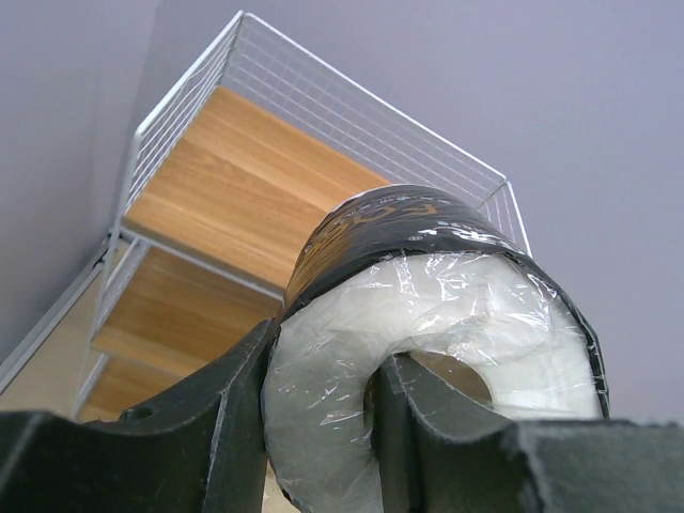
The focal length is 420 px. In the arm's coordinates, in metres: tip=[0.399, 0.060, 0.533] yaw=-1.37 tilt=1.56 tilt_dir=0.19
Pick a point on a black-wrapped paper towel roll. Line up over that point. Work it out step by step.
Black-wrapped paper towel roll: at (404, 269)
Spot straight below the gripper: (325, 328)
Gap right in the image ≈ -0.006 m, after correcting for the viewing angle (in raw pixels, the point is right of the landing spot)
Gap up in the image ≈ -0.014 m, after correcting for the viewing angle (in raw pixels, the point is above the landing spot)
Image right, in the arm's axes = (cos(yaw), sin(yaw)) = (cos(-1.37), sin(-1.37)) = (0.199, -0.980)
Image up, in the arm's axes = (-sin(yaw), cos(yaw)) = (0.980, 0.199)
Move = gap right * image right + gap up * image up = -0.006 * (0.199, -0.980) + (-0.014) * (0.980, 0.199) = (-0.015, 0.003) m
Goal = tip + move = (0.399, 0.060) + (-0.015, 0.003) = (0.384, 0.063) m
Distance to move = sqrt((-0.015)^2 + 0.003^2) = 0.015 m
Lined up to begin with (within 0.02 m)? 0.015 < 0.02, so yes
